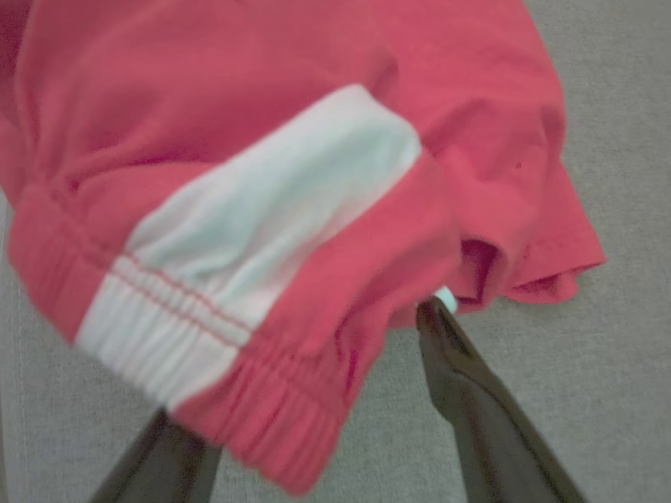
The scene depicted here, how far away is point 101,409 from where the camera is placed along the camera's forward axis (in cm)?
18.4

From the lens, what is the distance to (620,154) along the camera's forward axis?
0.755 ft

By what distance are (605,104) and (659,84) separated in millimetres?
40

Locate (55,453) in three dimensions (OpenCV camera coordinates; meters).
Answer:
(-0.132, 0.095, 0.179)

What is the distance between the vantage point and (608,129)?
233mm

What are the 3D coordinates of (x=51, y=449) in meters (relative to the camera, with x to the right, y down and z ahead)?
(-0.134, 0.094, 0.179)

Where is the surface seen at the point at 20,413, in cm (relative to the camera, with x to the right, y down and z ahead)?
(-15.2, 7.9, 18.3)

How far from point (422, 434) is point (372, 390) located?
1.27 inches

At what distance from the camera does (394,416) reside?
0.643ft

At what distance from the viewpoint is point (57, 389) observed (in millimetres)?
186

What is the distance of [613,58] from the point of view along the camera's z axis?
0.777 feet

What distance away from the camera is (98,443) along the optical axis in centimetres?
18.0

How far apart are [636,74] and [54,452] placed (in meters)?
0.39

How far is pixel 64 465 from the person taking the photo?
178 millimetres

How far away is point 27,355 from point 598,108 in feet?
1.14

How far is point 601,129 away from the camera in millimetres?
233
